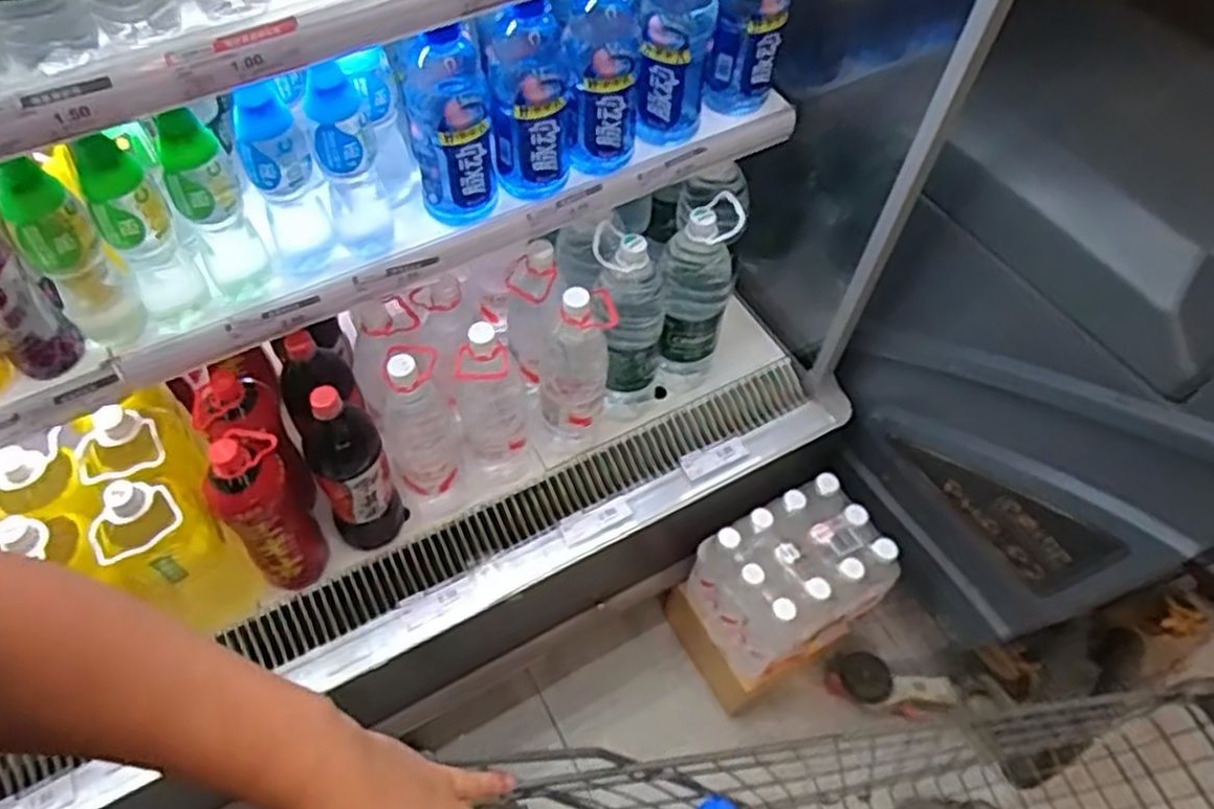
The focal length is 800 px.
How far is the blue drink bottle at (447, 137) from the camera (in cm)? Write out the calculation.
Edge pixels: (432, 29), (469, 224)
Physical size ≈ 21.4 cm
Size in the image = √((469 - 432)² + (224 - 29)²) = 198 px
Depth = focal length · physical size / size in the image = 800 · 21.4 / 198 = 86.5 cm
